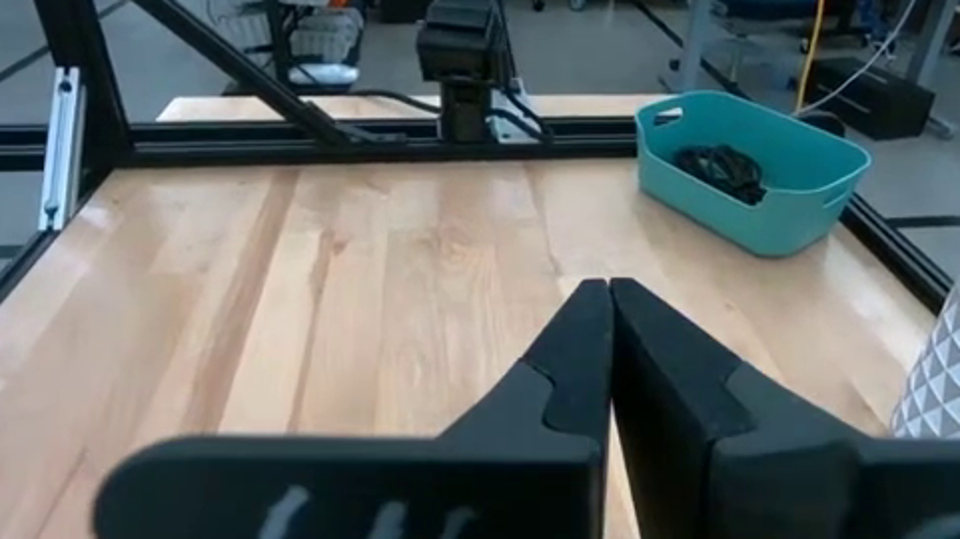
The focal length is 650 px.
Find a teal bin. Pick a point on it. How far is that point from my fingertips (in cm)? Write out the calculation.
Where the fingertips would meet: pixel (605, 303), depth ≈ 10.9 cm
Teal bin: pixel (777, 210), depth ≈ 53.6 cm
Forward = object depth − fingertip depth = 53.6 − 10.9 = 42.7 cm
Right of the fingertips ≈ 18.5 cm
Down from the fingertips ≈ -0.4 cm
Straight-line distance = √(forward² + right² + down²) = √(42.7² + 18.5² + (-0.4)²) = 46.5 cm
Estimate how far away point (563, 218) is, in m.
0.599
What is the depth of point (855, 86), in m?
2.928
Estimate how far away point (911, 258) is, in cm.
55.5
